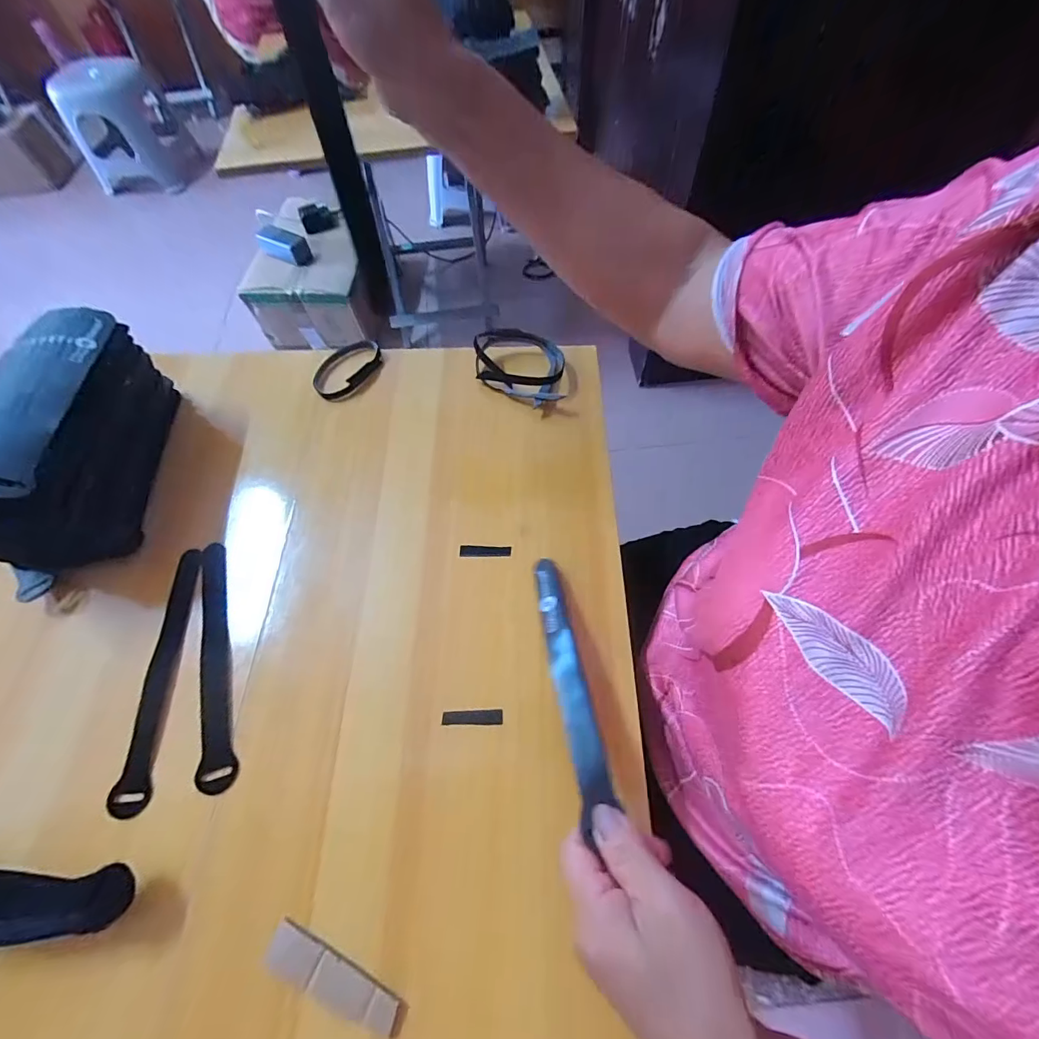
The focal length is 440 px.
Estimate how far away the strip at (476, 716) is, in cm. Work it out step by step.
Endpoints: (441, 717), (503, 717)
Actual size ≈ 4.6 cm
Size in the image = 503 - 441 = 62 px
Distance from the camera = focal length × actual size / size in the image = 440 × 4.6 / 62 = 32.6 cm
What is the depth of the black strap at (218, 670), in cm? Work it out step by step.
Endpoints: (220, 543), (214, 796)
Actual size ≈ 20.4 cm
Size in the image = √((220 - 214)² + (796 - 543)²) = 253 px
Distance from the camera = focal length × actual size / size in the image = 440 × 20.4 / 253 = 35.5 cm
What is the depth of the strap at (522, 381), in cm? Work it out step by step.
Endpoints: (473, 343), (562, 380)
Actual size ≈ 10.3 cm
Size in the image = √((562 - 473)² + (380 - 343)²) = 96 px
Distance from the camera = focal length × actual size / size in the image = 440 × 10.3 / 96 = 47.2 cm
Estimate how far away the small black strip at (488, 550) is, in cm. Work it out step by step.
Endpoints: (459, 551), (511, 551)
Actual size ≈ 4.6 cm
Size in the image = 511 - 459 = 52 px
Distance from the camera = focal length × actual size / size in the image = 440 × 4.6 / 52 = 38.9 cm
